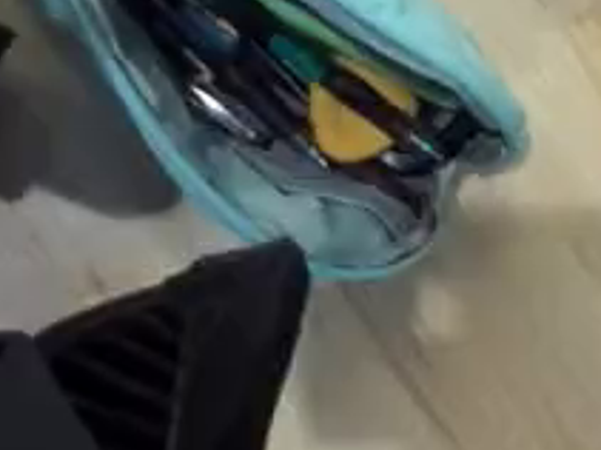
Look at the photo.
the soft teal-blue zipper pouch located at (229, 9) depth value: 39.4 centimetres
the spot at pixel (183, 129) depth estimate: 38.3 centimetres
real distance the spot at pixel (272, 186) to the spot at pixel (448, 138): 7.2 centimetres
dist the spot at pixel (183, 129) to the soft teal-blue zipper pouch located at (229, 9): 4.9 centimetres
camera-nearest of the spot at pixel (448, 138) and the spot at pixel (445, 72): the spot at pixel (445, 72)
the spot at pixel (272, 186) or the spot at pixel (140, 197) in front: the spot at pixel (272, 186)
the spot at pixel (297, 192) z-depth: 38.0 centimetres
